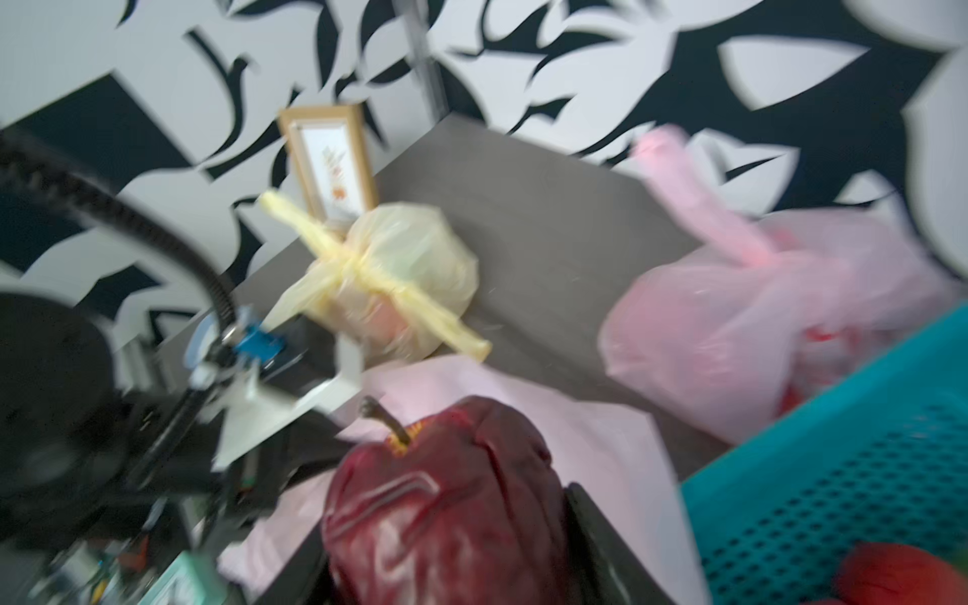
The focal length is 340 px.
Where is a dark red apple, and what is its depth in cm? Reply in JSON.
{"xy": [445, 492], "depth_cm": 6.2}
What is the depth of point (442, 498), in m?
0.062
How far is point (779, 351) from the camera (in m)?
0.253
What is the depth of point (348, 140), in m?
0.490
